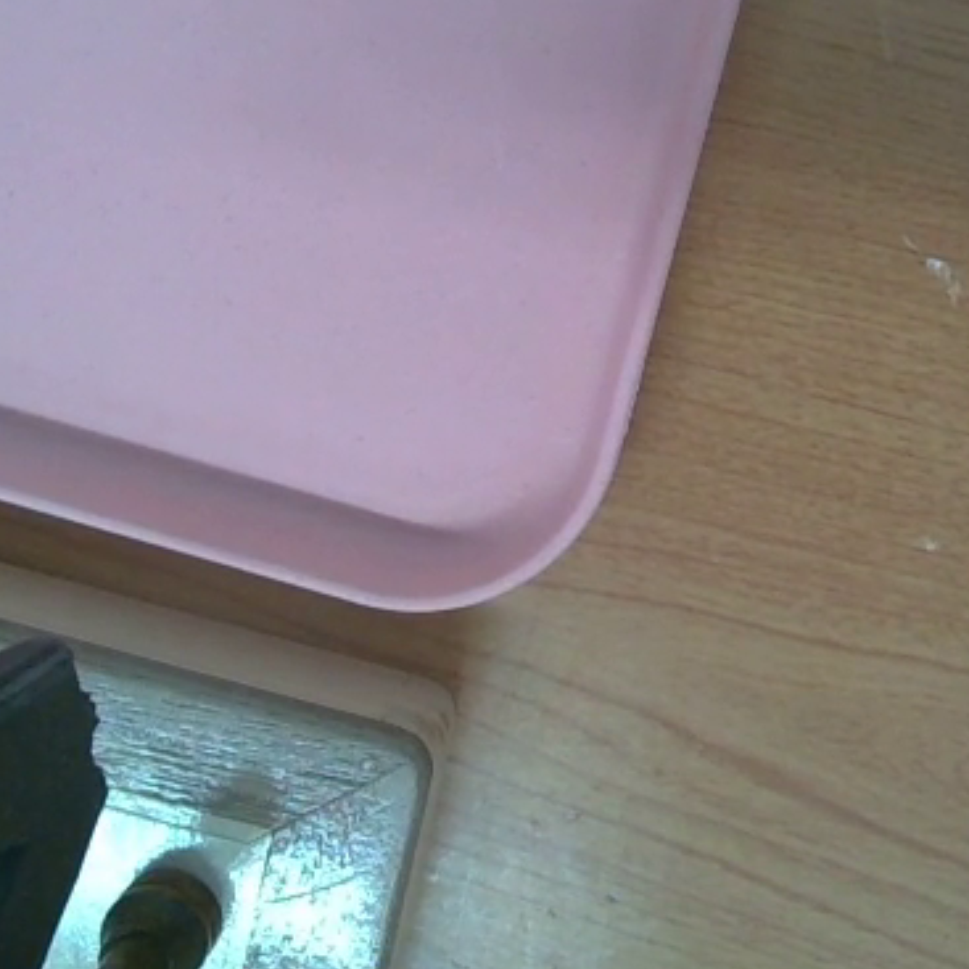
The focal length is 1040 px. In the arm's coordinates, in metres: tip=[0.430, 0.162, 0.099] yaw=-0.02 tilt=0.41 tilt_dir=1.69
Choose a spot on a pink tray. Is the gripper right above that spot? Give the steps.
Pink tray: at (225, 91)
Where the gripper would land: (624, 527)
Offset right in the image ≈ -0.070 m
Offset up in the image ≈ 0.075 m
Image right, in the arm's axes = (cos(yaw), sin(yaw)) = (cos(-0.02), sin(-0.02)) = (1.000, -0.020)
Image up, in the arm's axes = (-sin(yaw), cos(yaw)) = (0.020, 1.000)
Move = offset right * image right + offset up * image up = -0.070 * (1.000, -0.020) + 0.075 * (0.020, 1.000) = (-0.069, 0.076) m
Goal = tip + move = (0.430, 0.162) + (-0.069, 0.076) = (0.361, 0.238) m
Length of the move = sqrt((-0.069)^2 + 0.076^2) = 0.103 m
Lined up (within 0.02 m)? 0.103 >= 0.02, so no
